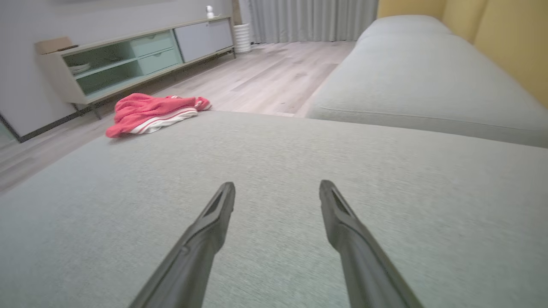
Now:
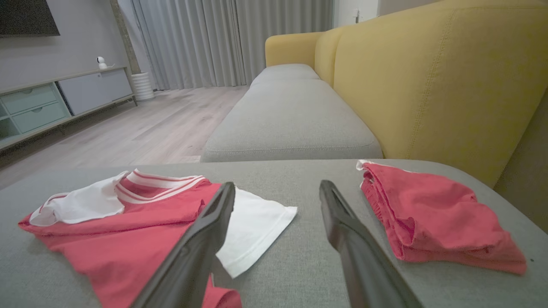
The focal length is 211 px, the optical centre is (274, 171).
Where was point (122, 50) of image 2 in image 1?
out of view
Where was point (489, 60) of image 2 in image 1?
out of view
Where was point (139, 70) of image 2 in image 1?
[241, 21]
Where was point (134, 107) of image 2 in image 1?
[233, 59]
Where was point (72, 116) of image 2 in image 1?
[183, 63]
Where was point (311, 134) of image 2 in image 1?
[458, 102]
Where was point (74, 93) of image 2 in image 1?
[186, 42]
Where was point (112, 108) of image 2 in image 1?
[214, 59]
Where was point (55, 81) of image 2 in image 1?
[172, 28]
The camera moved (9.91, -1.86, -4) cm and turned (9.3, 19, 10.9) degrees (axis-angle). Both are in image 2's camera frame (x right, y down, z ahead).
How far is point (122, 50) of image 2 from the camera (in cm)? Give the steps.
In image 1: out of view, so can't triangulate
Estimated depth ≈ 287.8 cm
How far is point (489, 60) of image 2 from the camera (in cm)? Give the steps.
In image 1: out of view, so can't triangulate
Estimated depth ≈ 41.7 cm
